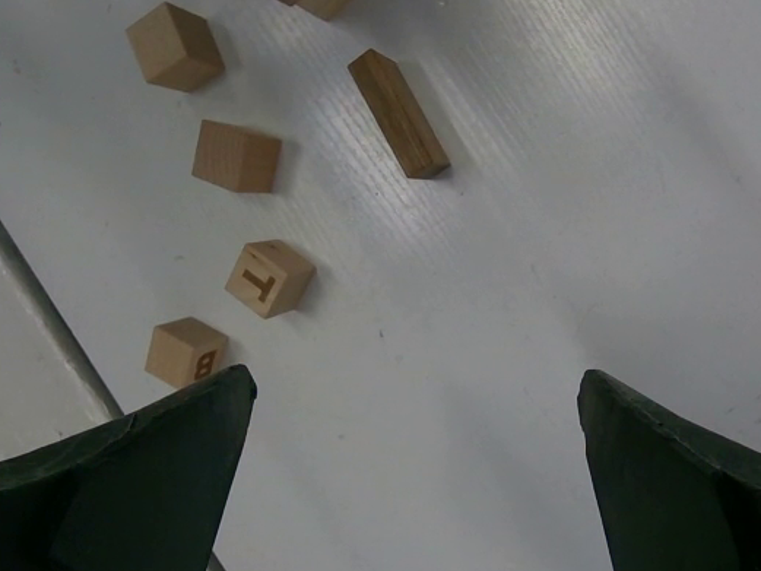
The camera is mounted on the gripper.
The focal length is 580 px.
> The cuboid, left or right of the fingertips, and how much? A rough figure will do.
The TCP must translate sideways to align with the cuboid, by 12 millimeters left.
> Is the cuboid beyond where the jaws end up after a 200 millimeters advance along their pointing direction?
No.
